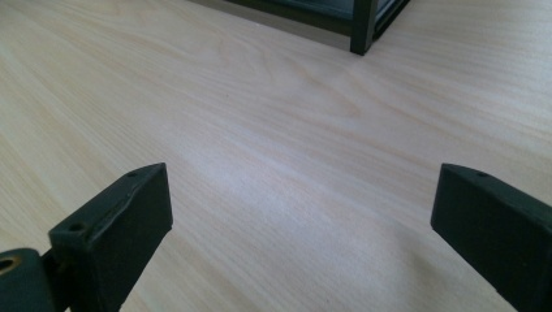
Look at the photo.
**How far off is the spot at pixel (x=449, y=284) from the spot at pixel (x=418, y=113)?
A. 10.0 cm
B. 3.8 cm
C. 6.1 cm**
A

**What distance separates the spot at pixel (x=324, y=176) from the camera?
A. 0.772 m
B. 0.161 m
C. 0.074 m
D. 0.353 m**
B

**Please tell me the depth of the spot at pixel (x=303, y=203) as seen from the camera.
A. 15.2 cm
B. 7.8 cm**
A

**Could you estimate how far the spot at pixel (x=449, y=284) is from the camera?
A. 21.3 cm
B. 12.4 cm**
B

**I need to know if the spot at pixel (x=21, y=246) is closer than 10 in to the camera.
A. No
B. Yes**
B

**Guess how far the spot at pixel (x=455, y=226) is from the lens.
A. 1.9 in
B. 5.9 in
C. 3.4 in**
C

